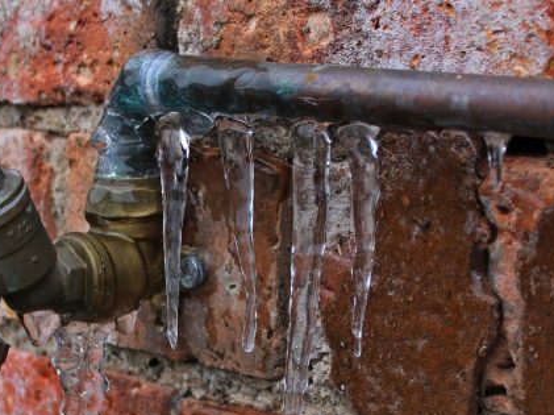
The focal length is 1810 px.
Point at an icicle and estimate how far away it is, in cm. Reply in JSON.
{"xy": [241, 212], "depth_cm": 50.1}
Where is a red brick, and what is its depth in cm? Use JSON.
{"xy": [419, 301], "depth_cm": 47.7}
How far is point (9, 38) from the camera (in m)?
0.574
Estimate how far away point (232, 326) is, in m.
0.523
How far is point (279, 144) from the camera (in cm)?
50.1
